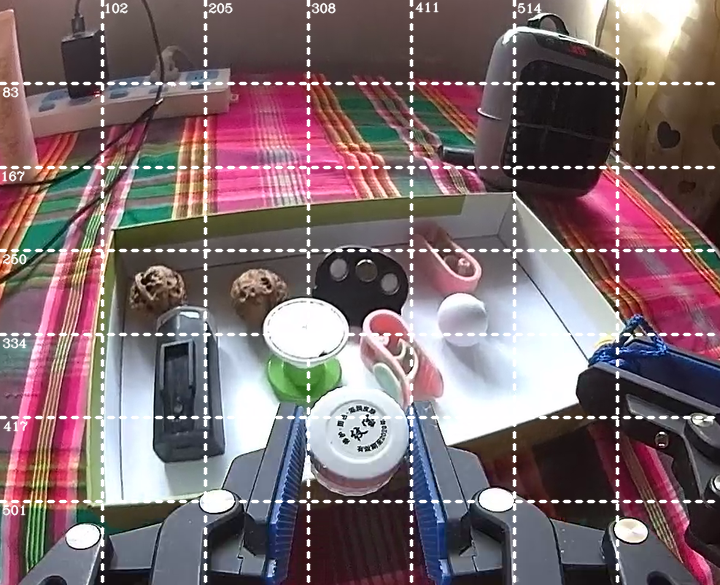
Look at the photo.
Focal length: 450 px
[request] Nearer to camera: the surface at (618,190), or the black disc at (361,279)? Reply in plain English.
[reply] The nearer one is the black disc at (361,279).
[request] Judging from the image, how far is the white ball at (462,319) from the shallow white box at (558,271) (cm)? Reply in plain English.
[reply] They're about 7.8 centimetres apart.
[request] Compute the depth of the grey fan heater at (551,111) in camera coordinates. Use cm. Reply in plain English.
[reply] Roughly 29.2 centimetres.
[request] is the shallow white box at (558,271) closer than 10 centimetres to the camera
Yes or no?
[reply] No
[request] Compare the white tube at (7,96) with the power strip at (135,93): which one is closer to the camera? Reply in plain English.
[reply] The nearer one is the white tube.
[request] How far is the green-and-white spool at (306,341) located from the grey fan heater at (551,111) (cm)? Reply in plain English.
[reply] Around 25.2 centimetres.
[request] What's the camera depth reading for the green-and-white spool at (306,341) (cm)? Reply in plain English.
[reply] Approximately 17.4 centimetres.
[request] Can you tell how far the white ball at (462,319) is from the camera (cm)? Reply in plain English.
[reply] The camera is 21.0 centimetres from the white ball at (462,319).
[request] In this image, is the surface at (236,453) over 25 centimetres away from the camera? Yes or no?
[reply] No
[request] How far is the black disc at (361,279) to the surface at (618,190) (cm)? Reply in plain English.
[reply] Straight line: 33.5 centimetres.
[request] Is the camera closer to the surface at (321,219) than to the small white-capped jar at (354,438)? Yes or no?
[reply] No
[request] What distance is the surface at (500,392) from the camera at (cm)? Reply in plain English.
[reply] Its depth is about 20.6 centimetres.
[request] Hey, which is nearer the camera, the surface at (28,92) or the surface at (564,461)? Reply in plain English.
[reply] The surface at (564,461) is closest.
